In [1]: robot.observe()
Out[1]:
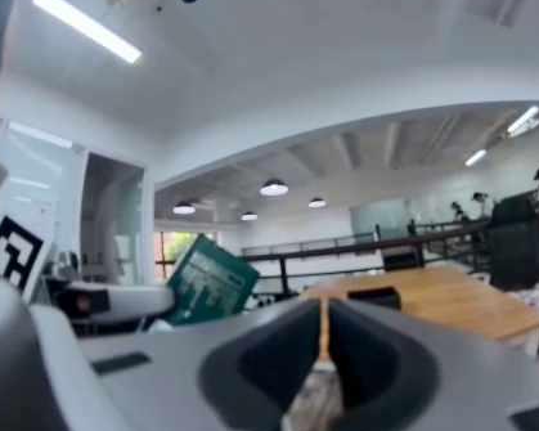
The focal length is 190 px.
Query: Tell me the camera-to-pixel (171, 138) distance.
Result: 3.01 metres.
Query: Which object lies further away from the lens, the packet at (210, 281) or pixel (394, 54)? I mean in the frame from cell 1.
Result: Pixel (394, 54).
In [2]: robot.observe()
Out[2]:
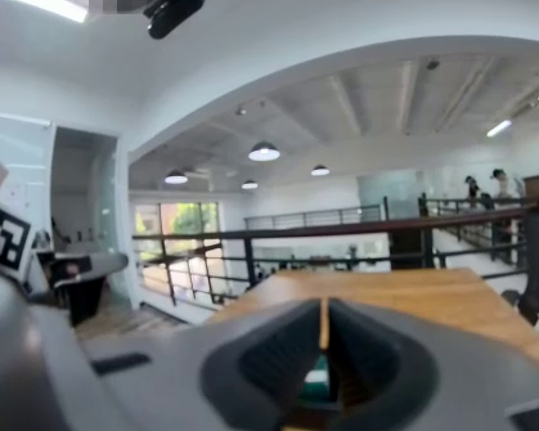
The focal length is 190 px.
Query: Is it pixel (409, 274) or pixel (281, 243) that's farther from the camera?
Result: Pixel (281, 243).
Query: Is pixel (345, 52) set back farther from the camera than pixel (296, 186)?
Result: No.
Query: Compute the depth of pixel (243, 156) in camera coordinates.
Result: 6.96 metres.
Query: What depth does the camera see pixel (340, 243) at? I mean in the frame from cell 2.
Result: 6.22 metres.
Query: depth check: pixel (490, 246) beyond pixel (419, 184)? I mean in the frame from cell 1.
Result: No.
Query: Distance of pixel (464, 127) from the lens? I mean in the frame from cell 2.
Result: 3.65 metres.
